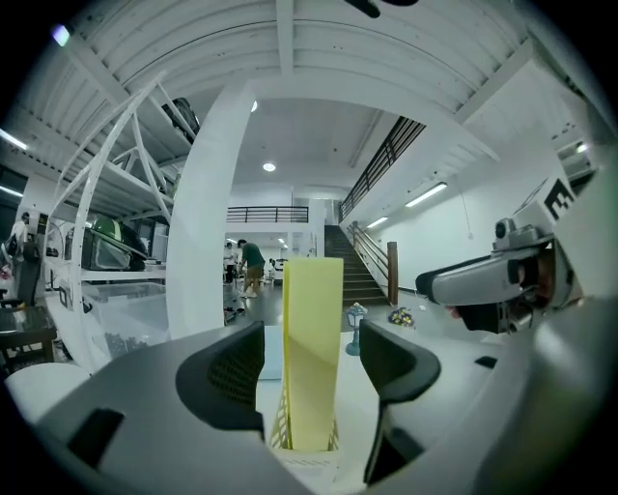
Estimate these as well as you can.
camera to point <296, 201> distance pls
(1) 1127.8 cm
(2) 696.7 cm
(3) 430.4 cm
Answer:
(2) 696.7 cm
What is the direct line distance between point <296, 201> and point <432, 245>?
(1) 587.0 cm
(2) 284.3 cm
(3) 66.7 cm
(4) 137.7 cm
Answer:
(1) 587.0 cm
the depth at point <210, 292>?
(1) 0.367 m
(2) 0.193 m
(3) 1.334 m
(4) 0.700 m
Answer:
(4) 0.700 m
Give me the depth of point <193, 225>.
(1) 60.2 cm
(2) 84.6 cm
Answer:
(1) 60.2 cm
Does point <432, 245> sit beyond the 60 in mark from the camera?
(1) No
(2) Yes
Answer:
(2) Yes
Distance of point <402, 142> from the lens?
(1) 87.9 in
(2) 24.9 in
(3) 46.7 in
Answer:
(1) 87.9 in
